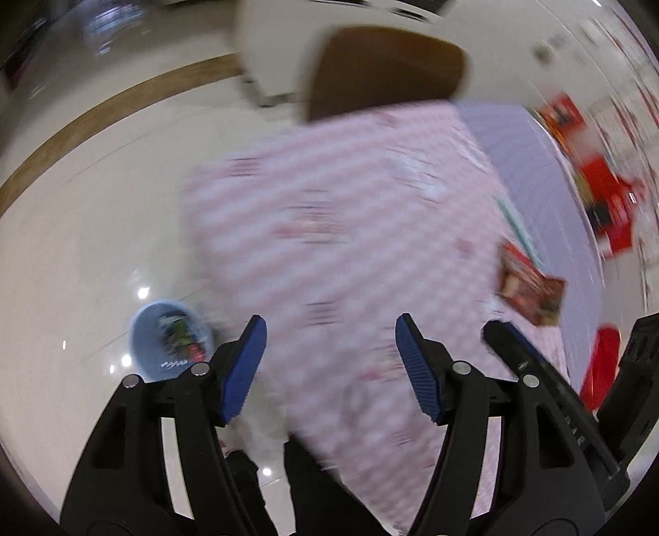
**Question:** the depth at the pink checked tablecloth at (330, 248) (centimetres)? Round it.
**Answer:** Depth: 22 centimetres.

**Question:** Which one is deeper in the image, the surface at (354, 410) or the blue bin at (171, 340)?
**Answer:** The blue bin at (171, 340) is more distant.

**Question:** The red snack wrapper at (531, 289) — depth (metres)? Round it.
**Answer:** It's about 0.30 metres away.

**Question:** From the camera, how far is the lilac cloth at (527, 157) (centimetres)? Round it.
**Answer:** Around 45 centimetres.

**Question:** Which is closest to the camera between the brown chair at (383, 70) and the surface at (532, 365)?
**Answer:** Should be the surface at (532, 365).

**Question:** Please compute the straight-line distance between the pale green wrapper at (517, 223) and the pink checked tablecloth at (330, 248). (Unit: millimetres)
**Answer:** Just about 338 millimetres.

